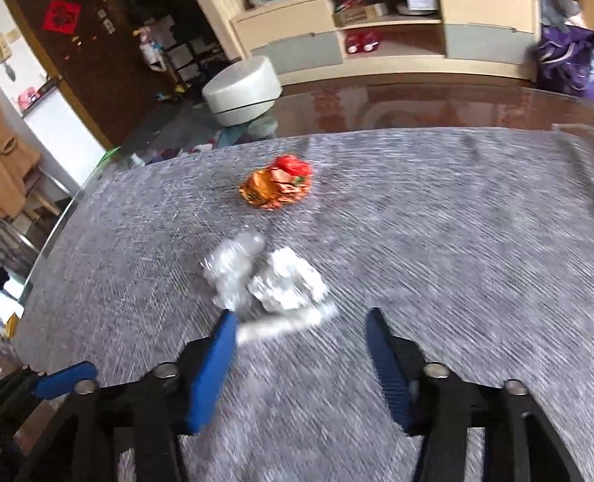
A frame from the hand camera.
Say whether the spot at (x=58, y=242) sits closer to the lens than the spot at (x=188, y=255) does. Write 1 for yes and 0 for no. Answer: 0
Say whether the spot at (x=145, y=331) sits closer to the lens than the spot at (x=113, y=71) does. Write 1 for yes and 0 for no. Answer: 1
Say whether the spot at (x=541, y=206) sits closer to the lens than the spot at (x=240, y=88) does. Write 1 for yes and 0 for no. Answer: 1
distance the spot at (x=158, y=257) and the spot at (x=541, y=206)
Answer in millimetres. A rough figure will do. Answer: 374
For this image, determine the depth of the spot at (x=158, y=257). Answer in millimetres. A rough figure will do. Answer: 284
